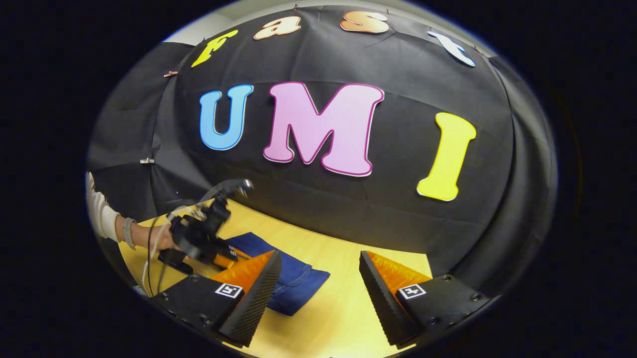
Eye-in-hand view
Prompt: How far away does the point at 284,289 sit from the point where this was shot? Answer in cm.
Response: approximately 33.0 centimetres

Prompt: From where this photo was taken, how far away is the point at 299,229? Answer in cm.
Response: approximately 68.8 centimetres

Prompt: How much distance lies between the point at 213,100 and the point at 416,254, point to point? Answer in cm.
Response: approximately 116.5 centimetres

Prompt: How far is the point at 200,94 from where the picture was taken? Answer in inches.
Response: approximately 19.7 inches

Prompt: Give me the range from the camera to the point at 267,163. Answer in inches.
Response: approximately 21.9 inches

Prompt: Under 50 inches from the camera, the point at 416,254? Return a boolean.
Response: true

